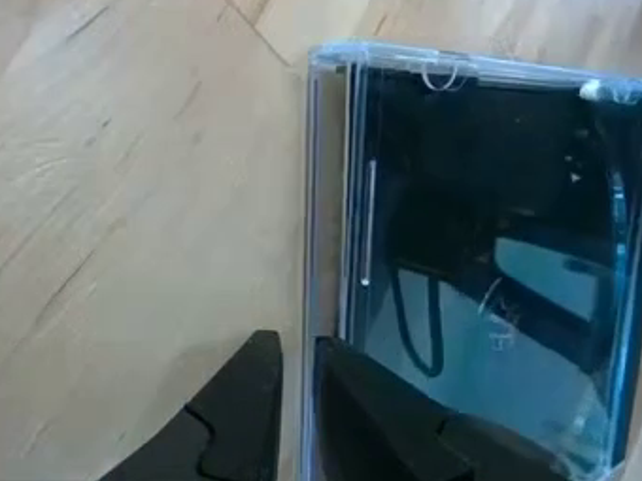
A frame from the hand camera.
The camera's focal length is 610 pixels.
Question: Tell me the distance from the viewpoint to the spot at (78, 397).
(A) 11.9 centimeters
(B) 7.9 centimeters
(C) 18.0 centimeters
Answer: (B)

Question: Give the depth of the spot at (127, 374) relative to the camera.
(A) 8.4 centimeters
(B) 4.7 centimeters
Answer: (A)

Question: Can you tell how far the spot at (155, 374) is from the camera?
(A) 16.2 centimeters
(B) 8.8 centimeters
(C) 4.8 centimeters
Answer: (B)

Question: How far does the camera sit from the spot at (452, 65)?
(A) 13.6 centimeters
(B) 7.0 centimeters
Answer: (A)

Question: I want to know how far the spot at (227, 391) is from the camera.
(A) 7.9 centimeters
(B) 4.9 centimeters
Answer: (A)

Question: is the spot at (422, 440) closer than 2.8 centimeters to the camera
(A) No
(B) Yes
Answer: (A)

